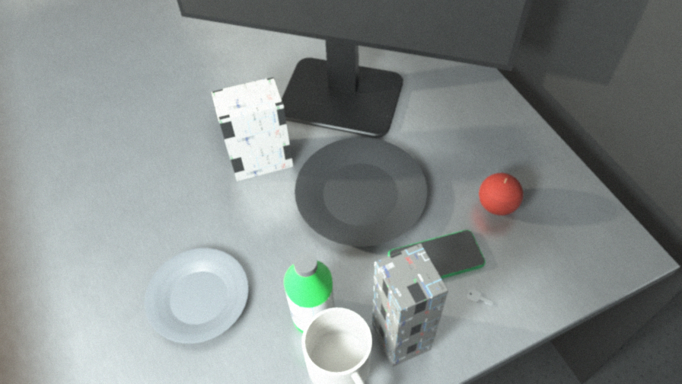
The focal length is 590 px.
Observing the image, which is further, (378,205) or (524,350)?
(378,205)

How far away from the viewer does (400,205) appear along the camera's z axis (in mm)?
994

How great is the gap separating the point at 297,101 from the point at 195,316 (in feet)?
1.490

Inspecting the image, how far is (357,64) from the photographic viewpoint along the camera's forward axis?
1092 mm

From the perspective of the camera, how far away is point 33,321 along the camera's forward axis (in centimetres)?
90.2

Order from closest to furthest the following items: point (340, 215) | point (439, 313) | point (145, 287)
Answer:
1. point (439, 313)
2. point (145, 287)
3. point (340, 215)

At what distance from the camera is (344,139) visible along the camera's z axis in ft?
3.483

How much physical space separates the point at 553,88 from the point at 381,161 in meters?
0.395

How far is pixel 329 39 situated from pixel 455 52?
219mm

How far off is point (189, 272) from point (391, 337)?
1.153 ft

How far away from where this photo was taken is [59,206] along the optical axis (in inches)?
40.15

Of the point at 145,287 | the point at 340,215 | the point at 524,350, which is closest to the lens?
the point at 524,350

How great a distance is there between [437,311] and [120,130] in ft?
2.333

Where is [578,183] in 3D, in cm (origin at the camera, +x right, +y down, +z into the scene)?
(41.1, -1.5, 101.8)

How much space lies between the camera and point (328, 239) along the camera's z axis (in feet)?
3.103

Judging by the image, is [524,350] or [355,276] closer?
[524,350]

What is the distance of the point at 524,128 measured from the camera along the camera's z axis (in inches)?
42.93

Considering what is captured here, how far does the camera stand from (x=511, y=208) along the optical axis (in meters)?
0.945

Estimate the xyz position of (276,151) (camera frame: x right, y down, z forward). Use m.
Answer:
(-0.110, -0.070, 1.006)

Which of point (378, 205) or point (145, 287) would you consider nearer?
point (145, 287)

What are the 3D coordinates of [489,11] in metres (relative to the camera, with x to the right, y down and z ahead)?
(0.225, -0.275, 0.894)

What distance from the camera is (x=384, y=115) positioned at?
1104mm

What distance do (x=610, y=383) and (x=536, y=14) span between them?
3.221 ft
